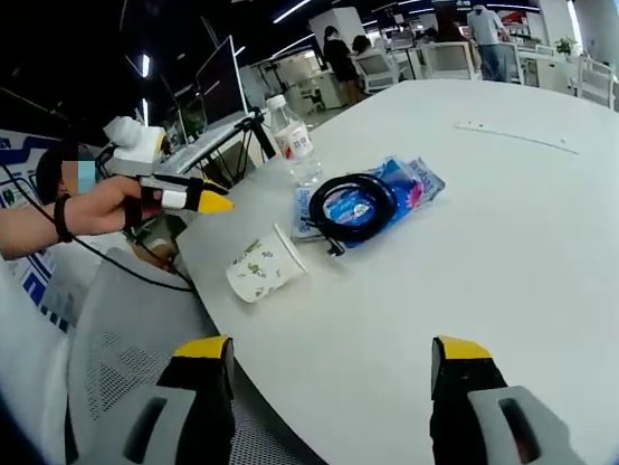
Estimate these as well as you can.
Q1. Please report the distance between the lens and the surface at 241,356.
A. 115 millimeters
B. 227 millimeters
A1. B

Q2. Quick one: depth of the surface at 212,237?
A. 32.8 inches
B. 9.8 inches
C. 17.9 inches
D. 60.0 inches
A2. C

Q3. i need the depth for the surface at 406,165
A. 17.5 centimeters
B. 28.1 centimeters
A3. B

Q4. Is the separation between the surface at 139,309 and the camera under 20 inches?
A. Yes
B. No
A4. A

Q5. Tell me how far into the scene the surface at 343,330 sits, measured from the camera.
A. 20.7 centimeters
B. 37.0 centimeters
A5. A

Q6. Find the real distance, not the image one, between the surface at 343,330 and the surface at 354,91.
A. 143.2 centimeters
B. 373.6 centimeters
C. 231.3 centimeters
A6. B

